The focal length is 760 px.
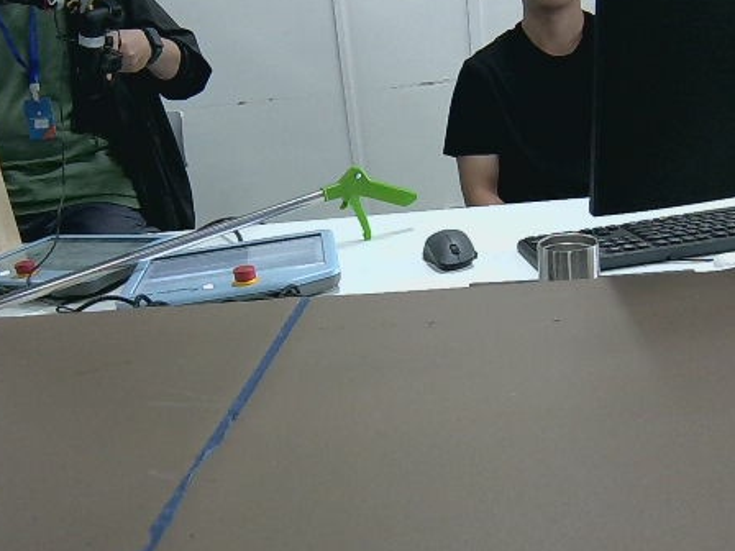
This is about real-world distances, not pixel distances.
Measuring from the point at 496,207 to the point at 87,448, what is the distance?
95.2 cm

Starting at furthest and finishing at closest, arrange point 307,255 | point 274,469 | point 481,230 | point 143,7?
point 143,7, point 481,230, point 307,255, point 274,469

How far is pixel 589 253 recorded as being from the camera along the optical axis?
2.276 feet

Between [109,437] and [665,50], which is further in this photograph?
[665,50]

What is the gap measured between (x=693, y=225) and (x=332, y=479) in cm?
79.9

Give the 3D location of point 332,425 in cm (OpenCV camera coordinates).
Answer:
(-2.2, 9.5, 48.0)

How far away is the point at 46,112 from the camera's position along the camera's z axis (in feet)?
5.381

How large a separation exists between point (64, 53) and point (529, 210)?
106.5 centimetres

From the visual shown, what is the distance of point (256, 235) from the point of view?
1265mm

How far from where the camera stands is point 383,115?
253.7 centimetres

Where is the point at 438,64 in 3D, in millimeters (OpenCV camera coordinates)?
(231, -680, 2466)

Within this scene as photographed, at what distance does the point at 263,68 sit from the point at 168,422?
2179 mm

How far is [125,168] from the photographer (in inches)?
68.30

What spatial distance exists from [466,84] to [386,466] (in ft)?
4.525

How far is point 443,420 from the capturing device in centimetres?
46.8

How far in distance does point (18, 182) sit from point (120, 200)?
7.96 inches

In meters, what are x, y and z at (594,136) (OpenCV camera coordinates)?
(0.210, -0.128, 0.699)

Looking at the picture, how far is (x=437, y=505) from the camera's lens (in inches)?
15.25

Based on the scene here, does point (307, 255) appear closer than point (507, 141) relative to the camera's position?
Yes

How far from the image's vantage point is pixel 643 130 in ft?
2.279

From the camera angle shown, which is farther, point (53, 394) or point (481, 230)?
point (481, 230)

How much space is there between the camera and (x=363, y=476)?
0.421 meters

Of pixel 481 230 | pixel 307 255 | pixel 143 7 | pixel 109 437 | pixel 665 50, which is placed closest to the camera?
pixel 109 437
